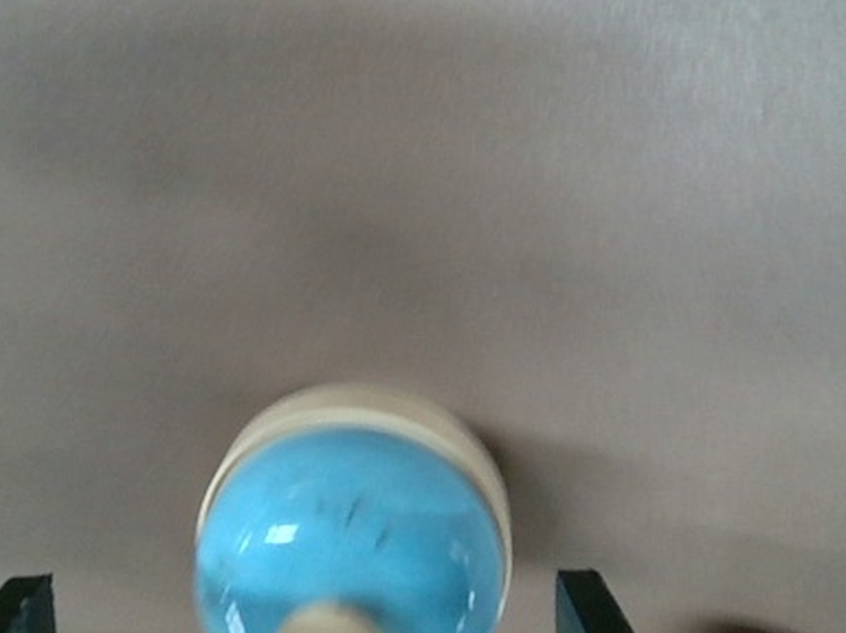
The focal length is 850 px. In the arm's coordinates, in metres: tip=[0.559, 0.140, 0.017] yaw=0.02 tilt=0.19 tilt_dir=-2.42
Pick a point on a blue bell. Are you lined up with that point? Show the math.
Blue bell: at (354, 574)
Where the gripper would land: (305, 587)
Error right in the picture ≈ 0.012 m
Error up in the picture ≈ 0.016 m
Picture right, in the arm's axes = (cos(yaw), sin(yaw)) = (cos(0.02), sin(0.02)) = (1.000, 0.020)
Picture up, in the arm's axes = (-sin(yaw), cos(yaw)) = (-0.020, 1.000)
Move = error right × picture right + error up × picture up = 0.012 × (1.000, 0.020) + 0.016 × (-0.020, 1.000) = (0.012, 0.016) m
Target = tip + move = (0.559, 0.140) + (0.012, 0.016) = (0.571, 0.156) m
Distance to move = √(0.012² + 0.016²) = 0.02000 m
Lined up (within 0.02 m)? 0.02000 ≥ 0.02, so no
